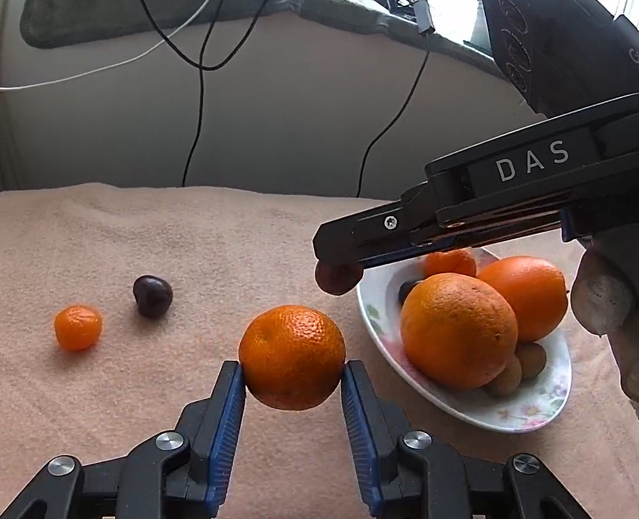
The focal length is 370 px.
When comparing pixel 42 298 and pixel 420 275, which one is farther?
pixel 420 275

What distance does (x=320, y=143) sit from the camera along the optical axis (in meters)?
0.461

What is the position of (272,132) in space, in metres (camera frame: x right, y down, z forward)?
(-0.056, -0.157, 0.431)

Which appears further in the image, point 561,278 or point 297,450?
point 561,278

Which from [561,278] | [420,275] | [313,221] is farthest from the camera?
[313,221]

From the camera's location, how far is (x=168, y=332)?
0.195 metres

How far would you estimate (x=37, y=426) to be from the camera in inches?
4.90

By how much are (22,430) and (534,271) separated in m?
0.319

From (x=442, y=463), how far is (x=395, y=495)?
0.042 ft

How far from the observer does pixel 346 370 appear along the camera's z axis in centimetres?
11.3

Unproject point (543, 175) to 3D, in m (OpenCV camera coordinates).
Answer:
(0.059, -0.023, 0.082)

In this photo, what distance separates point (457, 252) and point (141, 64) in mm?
368

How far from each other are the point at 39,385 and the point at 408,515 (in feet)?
0.596

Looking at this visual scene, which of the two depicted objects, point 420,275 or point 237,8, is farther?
point 237,8

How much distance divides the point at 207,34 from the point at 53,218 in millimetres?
252

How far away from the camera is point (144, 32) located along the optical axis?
30.6 centimetres

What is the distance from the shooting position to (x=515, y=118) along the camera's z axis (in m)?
0.533

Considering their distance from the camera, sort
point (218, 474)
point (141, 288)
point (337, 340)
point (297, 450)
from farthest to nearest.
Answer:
point (141, 288), point (297, 450), point (337, 340), point (218, 474)

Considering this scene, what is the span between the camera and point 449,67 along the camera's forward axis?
0.444m

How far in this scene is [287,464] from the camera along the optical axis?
15.6 centimetres

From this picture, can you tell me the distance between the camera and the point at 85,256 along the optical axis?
214mm

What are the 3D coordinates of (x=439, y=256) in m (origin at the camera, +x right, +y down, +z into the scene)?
(0.087, -0.003, 0.257)

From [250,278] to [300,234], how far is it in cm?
7.0
